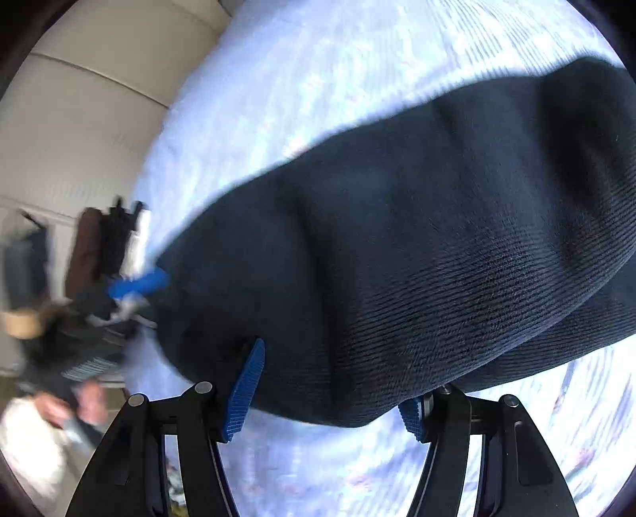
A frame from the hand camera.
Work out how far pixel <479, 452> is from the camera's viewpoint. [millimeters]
~90 millimeters
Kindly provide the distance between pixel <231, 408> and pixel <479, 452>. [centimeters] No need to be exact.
~14 centimeters
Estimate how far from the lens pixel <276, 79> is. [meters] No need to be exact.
~0.27 meters
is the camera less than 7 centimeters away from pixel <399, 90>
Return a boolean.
False
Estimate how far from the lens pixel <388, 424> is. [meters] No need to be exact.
~0.13 meters
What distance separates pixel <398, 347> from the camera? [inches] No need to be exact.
~3 inches
